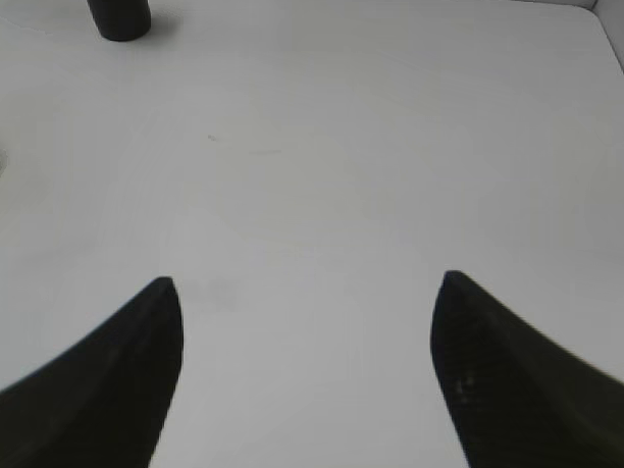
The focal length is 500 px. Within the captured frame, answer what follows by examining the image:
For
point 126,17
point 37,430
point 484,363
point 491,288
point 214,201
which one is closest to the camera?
point 37,430

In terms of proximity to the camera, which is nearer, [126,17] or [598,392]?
[598,392]

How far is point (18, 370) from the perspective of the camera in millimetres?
327

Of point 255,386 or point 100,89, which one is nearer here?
point 255,386

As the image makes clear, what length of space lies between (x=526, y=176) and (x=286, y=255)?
0.715ft

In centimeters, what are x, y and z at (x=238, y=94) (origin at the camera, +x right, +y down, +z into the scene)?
(-7.2, -13.6, 48.2)

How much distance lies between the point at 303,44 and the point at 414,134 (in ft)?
0.56

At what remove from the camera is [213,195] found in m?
0.41

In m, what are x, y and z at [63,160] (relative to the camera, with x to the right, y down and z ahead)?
(-0.212, -0.063, 0.429)

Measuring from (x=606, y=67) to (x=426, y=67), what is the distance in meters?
0.19

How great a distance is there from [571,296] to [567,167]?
0.422 feet

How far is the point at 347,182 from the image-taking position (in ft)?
1.38

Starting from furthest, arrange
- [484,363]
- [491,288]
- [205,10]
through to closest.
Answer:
[205,10] → [491,288] → [484,363]

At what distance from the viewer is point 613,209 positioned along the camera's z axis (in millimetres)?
406

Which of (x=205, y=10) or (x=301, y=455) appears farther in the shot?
(x=205, y=10)

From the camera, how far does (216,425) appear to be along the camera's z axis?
12.17 inches

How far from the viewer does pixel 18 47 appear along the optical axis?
519 millimetres

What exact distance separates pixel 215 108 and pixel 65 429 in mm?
430

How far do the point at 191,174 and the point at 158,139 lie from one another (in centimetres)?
5.5

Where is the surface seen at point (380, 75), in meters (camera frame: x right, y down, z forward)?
(0.070, -0.160, 0.500)

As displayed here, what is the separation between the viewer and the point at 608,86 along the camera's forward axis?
1.627 ft

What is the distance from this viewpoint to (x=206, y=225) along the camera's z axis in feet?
1.29

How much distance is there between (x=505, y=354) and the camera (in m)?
0.09
